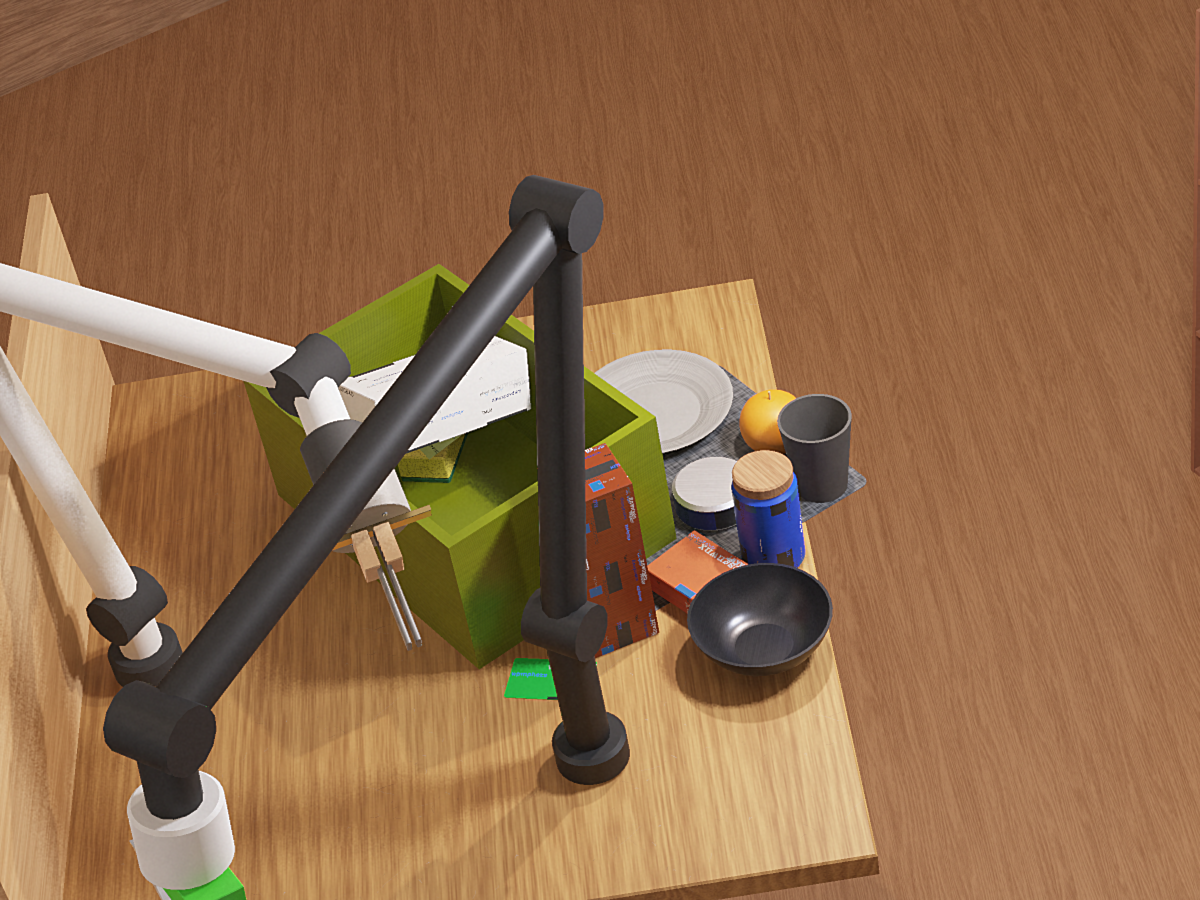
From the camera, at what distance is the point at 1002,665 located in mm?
3428

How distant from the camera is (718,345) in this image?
2904 millimetres

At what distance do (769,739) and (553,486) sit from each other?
14.83 inches

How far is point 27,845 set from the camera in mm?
2334

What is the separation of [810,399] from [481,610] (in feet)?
1.382

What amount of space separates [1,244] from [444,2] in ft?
3.262

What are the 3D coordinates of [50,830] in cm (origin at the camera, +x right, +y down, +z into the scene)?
(-52.1, 36.1, 242.1)

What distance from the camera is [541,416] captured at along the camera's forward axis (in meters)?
2.219

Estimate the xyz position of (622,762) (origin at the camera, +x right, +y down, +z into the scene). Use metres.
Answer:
(0.021, 0.298, 2.433)

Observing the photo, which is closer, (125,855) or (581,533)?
(581,533)

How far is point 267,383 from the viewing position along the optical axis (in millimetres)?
2398

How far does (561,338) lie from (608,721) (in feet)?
1.474

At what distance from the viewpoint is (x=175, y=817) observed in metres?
1.867

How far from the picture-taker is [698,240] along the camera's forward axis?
4237 millimetres

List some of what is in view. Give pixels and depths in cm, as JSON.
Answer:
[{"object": "box", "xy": [689, 569], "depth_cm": 259.4}, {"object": "cup", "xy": [817, 445], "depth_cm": 261.5}]

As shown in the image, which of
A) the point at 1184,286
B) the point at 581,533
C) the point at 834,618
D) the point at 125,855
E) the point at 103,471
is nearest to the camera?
the point at 581,533

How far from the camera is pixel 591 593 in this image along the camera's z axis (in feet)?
8.214

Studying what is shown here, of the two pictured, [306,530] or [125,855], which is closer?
[306,530]
